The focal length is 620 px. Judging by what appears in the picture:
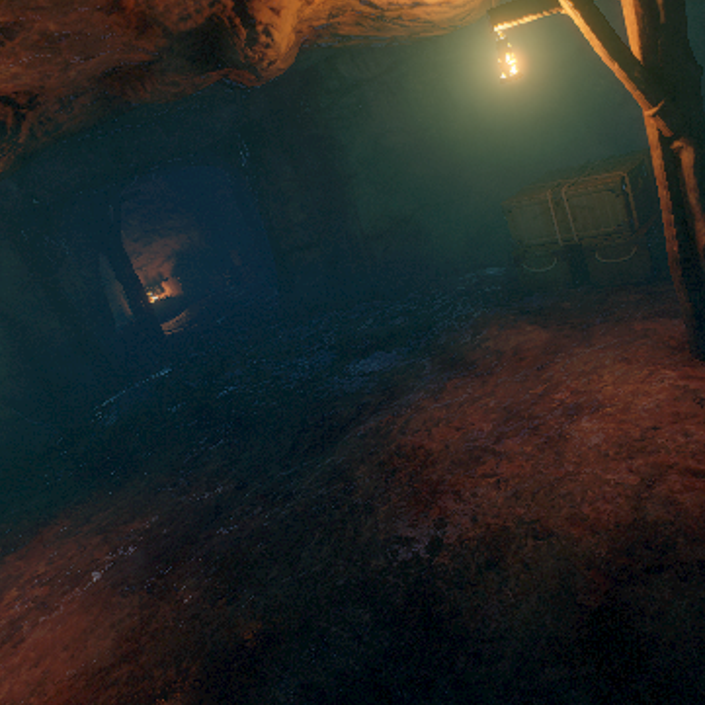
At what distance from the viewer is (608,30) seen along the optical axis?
5661mm

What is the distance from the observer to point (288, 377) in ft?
36.9

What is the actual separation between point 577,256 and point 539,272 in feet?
2.19

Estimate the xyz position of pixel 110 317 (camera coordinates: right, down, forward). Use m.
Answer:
(-6.77, -1.02, 17.69)

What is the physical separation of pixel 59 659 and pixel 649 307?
8.21m

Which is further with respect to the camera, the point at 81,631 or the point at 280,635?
the point at 81,631

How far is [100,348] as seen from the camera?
15169 millimetres

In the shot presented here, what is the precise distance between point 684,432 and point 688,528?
1.29 meters

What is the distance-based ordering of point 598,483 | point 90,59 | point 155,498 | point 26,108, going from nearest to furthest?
point 598,483 < point 90,59 < point 26,108 < point 155,498

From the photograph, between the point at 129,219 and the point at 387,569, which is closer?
the point at 387,569

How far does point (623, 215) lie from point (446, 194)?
5.78 m

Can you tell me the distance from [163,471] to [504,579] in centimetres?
575

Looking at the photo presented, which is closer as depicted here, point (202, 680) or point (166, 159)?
point (202, 680)

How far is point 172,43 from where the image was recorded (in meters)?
6.40

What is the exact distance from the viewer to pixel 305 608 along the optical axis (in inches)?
215

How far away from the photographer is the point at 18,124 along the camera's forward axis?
7390 mm

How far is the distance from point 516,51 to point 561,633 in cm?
1114

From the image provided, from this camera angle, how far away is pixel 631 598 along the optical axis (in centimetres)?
444

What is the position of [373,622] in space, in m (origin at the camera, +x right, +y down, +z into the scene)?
(0.18, 2.14, 5.08)

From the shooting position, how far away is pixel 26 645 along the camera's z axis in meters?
6.43

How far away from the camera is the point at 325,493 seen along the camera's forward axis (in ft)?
22.6

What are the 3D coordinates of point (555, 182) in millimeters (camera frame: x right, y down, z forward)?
(3422, -2865, 10303)

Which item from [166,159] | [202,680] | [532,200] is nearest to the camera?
[202,680]
